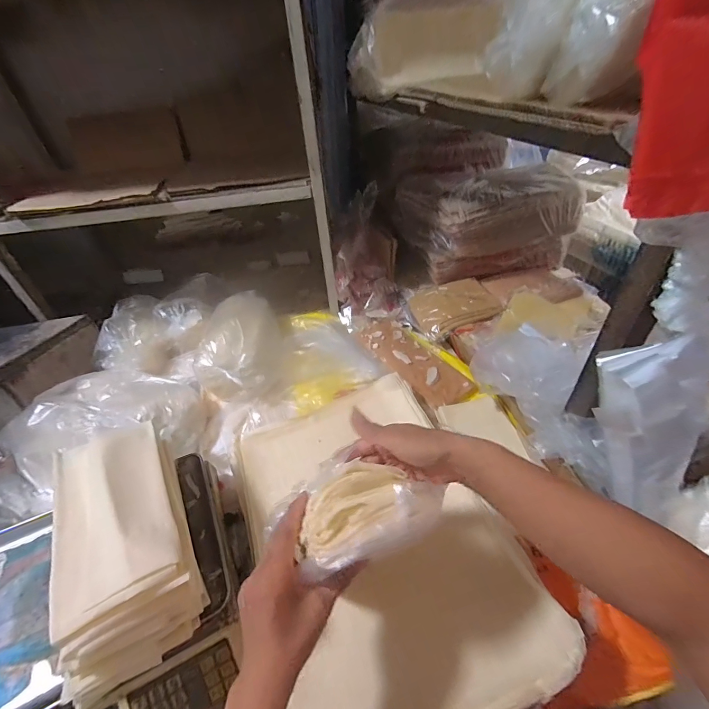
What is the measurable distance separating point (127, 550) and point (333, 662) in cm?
27.0

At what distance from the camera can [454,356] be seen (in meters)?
0.84

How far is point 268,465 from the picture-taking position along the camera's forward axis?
62.5cm

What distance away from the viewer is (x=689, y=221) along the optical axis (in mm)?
269

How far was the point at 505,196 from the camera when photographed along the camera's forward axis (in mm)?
842

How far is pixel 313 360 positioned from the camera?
0.80 metres

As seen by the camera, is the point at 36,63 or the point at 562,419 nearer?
the point at 562,419

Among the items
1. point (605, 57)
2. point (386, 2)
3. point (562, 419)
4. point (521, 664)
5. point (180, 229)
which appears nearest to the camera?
point (605, 57)

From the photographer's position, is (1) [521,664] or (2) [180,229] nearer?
(1) [521,664]

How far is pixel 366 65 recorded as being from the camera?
0.64 metres

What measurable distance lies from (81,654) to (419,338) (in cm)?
76.8

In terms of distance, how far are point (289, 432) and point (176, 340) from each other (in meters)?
0.43

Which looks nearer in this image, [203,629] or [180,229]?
[203,629]

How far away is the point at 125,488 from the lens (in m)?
0.41

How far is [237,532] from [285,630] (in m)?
0.32

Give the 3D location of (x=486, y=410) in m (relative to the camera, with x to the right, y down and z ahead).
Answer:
(0.259, 0.108, 0.686)

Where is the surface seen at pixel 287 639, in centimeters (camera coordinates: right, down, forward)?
(-5.2, 22.4, 27.5)

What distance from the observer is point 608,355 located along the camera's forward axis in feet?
1.32

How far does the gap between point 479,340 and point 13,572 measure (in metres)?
0.86

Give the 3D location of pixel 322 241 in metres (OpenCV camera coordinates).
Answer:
(-0.077, -0.272, 0.840)

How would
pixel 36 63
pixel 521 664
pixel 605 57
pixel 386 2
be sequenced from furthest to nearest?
pixel 36 63 → pixel 386 2 → pixel 521 664 → pixel 605 57

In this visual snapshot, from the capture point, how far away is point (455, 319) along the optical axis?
857 millimetres

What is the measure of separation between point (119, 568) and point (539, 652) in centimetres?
45.5
